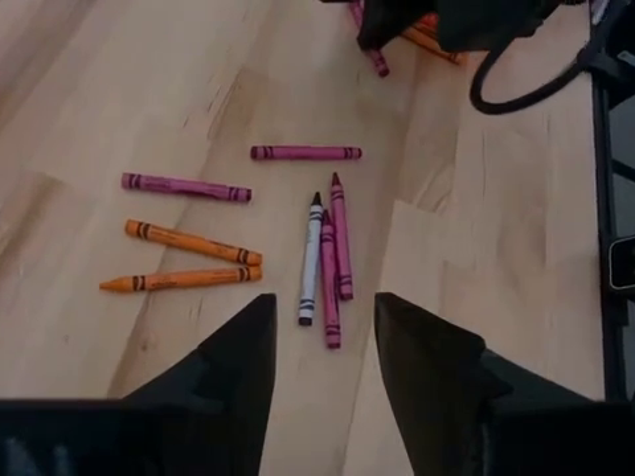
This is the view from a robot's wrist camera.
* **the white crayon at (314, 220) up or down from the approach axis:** down
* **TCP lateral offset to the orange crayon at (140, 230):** 10 centimetres to the left
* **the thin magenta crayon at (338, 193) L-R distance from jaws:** 2 centimetres to the right
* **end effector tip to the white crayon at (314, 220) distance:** 18 centimetres
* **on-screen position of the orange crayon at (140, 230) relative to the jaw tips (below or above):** above
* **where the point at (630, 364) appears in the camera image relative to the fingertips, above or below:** below
